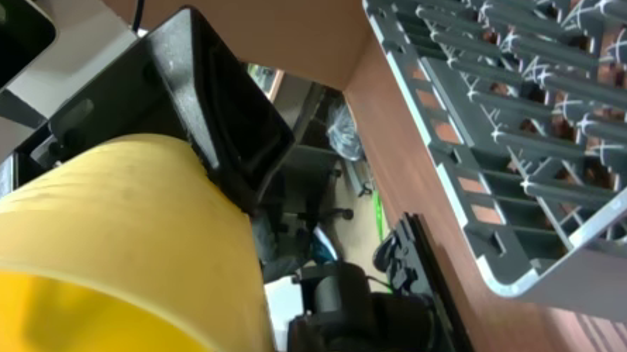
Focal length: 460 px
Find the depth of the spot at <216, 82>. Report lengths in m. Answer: 0.142 m
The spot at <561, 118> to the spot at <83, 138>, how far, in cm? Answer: 38.3 cm
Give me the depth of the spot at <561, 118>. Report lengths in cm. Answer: 40.6 cm
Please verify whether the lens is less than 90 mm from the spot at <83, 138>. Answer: no
